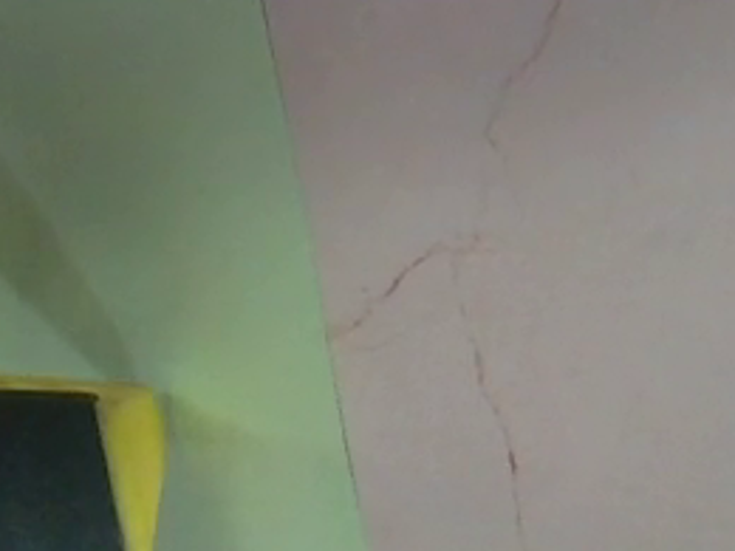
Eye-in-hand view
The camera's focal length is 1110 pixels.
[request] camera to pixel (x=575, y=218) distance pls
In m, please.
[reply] 0.155 m
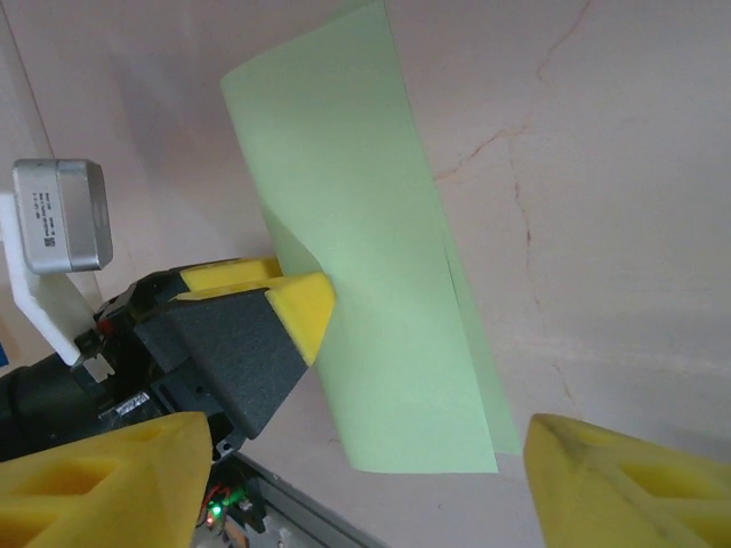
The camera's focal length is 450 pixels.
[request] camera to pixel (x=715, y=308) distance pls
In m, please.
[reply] 0.119 m
